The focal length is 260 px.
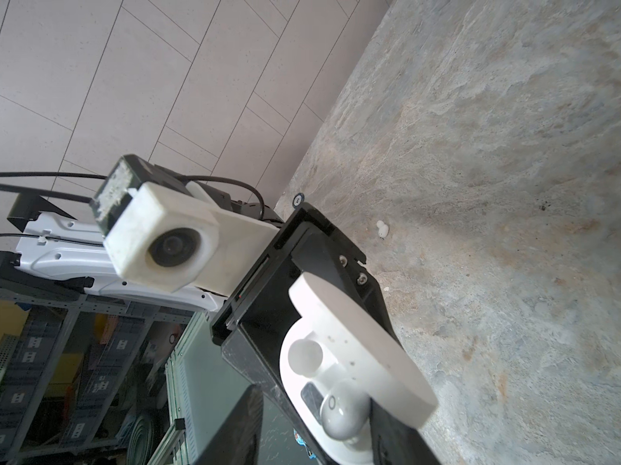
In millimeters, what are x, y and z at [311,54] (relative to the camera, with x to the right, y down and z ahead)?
(0, -415, 686)

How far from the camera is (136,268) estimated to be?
9.6cm

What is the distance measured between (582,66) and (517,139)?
0.097m

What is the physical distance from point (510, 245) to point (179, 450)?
2.898 ft

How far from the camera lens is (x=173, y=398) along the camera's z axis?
31.18 inches

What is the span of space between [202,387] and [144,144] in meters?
0.595

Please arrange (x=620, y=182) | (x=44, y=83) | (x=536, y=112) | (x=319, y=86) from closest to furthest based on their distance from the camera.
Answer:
1. (x=620, y=182)
2. (x=536, y=112)
3. (x=44, y=83)
4. (x=319, y=86)

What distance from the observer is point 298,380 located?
0.107 meters

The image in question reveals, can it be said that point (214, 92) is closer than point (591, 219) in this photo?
No

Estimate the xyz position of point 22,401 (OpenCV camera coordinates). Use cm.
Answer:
(-200.2, 109.2, 172.5)

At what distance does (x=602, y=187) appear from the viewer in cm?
28.2

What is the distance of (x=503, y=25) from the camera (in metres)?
0.432

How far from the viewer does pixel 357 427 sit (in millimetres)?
88

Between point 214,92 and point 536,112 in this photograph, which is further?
point 214,92

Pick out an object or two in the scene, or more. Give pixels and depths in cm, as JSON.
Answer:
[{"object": "loose earbud", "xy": [382, 229], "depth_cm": 44.5}]

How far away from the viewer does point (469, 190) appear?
14.87 inches

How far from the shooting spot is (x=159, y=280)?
0.346ft

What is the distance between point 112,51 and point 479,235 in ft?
2.318
